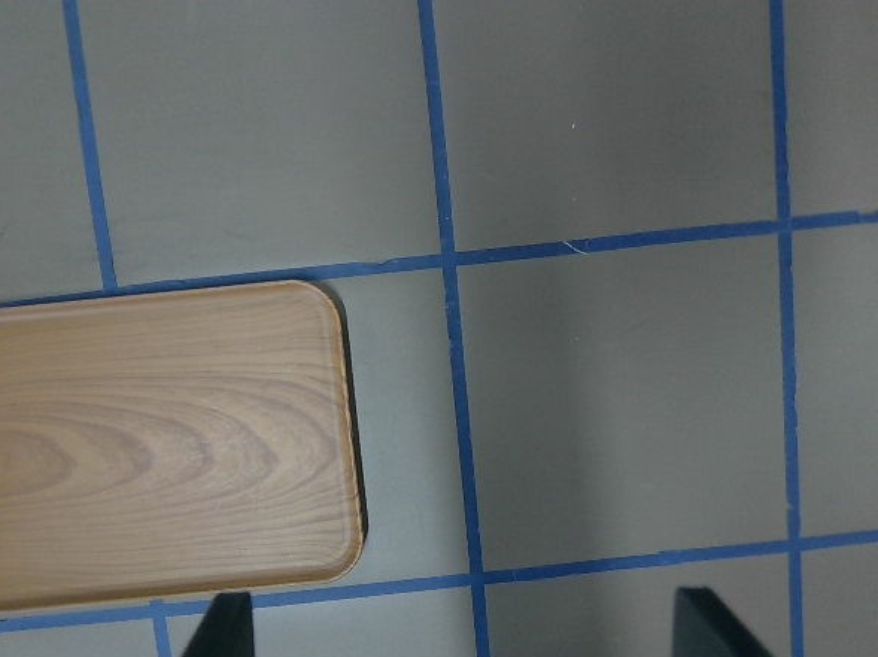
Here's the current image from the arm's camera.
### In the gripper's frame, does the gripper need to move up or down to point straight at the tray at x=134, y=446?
down

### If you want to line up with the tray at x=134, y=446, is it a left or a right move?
left

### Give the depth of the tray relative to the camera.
50.9 cm

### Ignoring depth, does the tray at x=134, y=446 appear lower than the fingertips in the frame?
no

